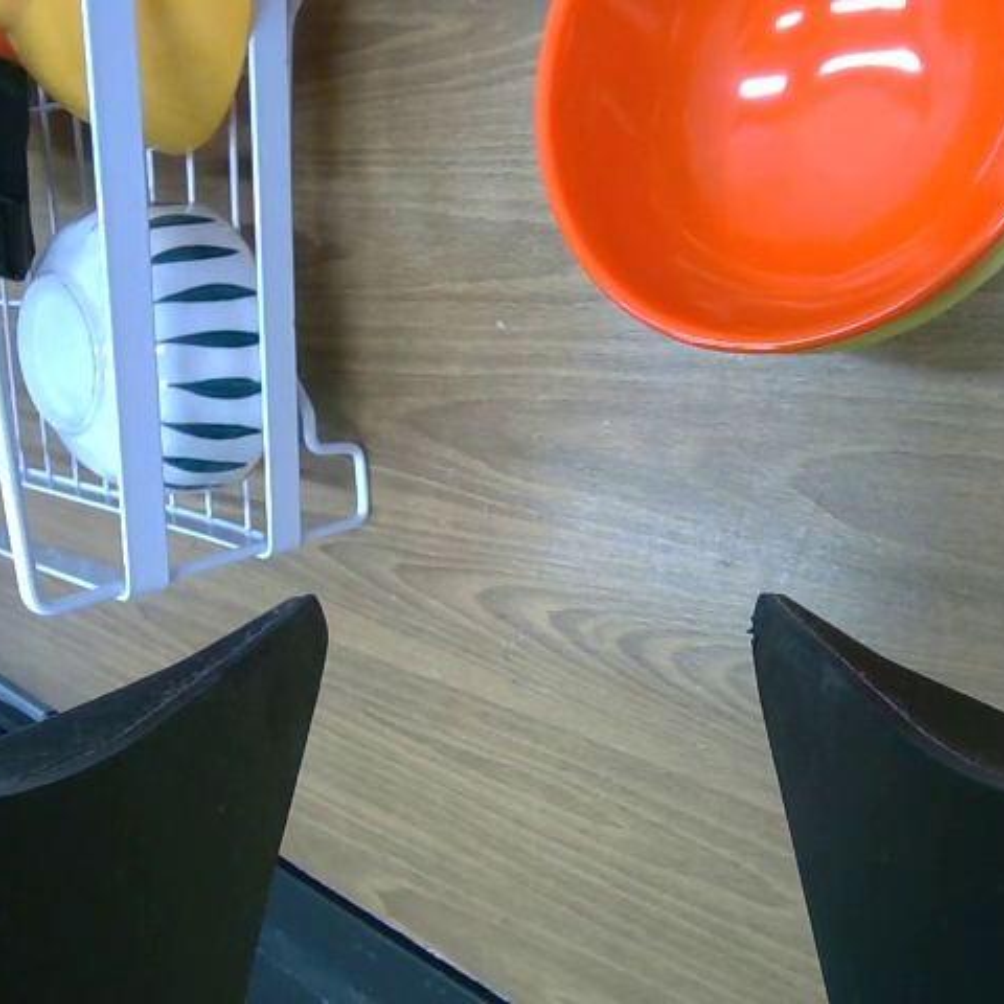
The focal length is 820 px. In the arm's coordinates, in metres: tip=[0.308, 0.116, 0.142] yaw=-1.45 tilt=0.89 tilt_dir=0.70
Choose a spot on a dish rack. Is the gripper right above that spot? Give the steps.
Dish rack: pixel (3, 434)
Spot straight below the gripper: (777, 511)
Offset right in the image ≈ -0.170 m
Offset up in the image ≈ 0.028 m
Image right, in the arm's axes = (cos(yaw), sin(yaw)) = (cos(-1.45), sin(-1.45)) = (0.121, -0.993)
Image up, in the arm's axes = (-sin(yaw), cos(yaw)) = (0.993, 0.121)
Move = offset right × image right + offset up × image up = -0.170 × (0.121, -0.993) + 0.028 × (0.993, 0.121) = (0.007, 0.172) m
Target = tip + move = (0.308, 0.116) + (0.007, 0.172) = (0.315, 0.288) m
Length of the move = √(0.007² + 0.172²) = 0.172 m
Lined up (within 0.02 m)? 0.172 ≥ 0.02, so no
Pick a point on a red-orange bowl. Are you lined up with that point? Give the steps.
Red-orange bowl: pixel (779, 172)
Spot straight below the gripper: (777, 511)
Offset right in the image ≈ 0.018 m
Offset up in the image ≈ 0.087 m
Image right, in the arm's axes = (cos(yaw), sin(yaw)) = (cos(-1.45), sin(-1.45)) = (0.121, -0.993)
Image up, in the arm's axes = (-sin(yaw), cos(yaw)) = (0.993, 0.121)
Move = offset right × image right + offset up × image up = 0.018 × (0.121, -0.993) + 0.087 × (0.993, 0.121) = (0.089, -0.007) m
Target = tip + move = (0.308, 0.116) + (0.089, -0.007) = (0.397, 0.109) m
Length of the move = √(0.089² + (-0.007)²) = 0.089 m
Lined up (within 0.02 m)? 0.089 ≥ 0.02, so no
